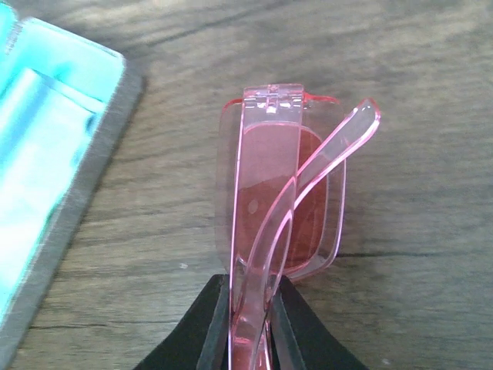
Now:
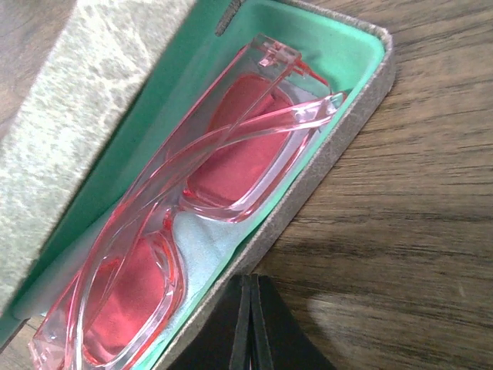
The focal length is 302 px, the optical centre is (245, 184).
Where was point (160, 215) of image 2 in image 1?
out of view
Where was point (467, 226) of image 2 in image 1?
[139, 164]
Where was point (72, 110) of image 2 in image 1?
out of view
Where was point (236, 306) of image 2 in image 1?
on the gripper
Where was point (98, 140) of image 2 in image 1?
out of view
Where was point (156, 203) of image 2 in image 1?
out of view
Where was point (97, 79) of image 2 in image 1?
out of view
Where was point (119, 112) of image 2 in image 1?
out of view
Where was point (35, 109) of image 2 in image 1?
out of view
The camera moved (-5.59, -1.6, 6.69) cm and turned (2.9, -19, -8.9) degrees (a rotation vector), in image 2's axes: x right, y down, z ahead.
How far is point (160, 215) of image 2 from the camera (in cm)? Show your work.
Match in image 1: out of view, so can't triangulate
Estimated depth ≈ 12.5 cm
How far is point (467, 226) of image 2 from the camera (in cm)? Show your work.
Match in image 1: (139, 164)
Lens distortion: small
Corrected for the turn = (139, 164) rotated by (-2.9, 19, 8.9) degrees = (246, 172)
Disparity in x = 246 - 467 = -221 px
Pixels from centre = 246 - 245 = 1 px
Depth = (focal length * move right - pixels from centre * move ahead) / disparity = (302 * (-5.59) - 1 * 6.69) / (-221) = (-1688.18 - 6.69) / (-221) = -1694.87 / (-221) = 7.7 cm
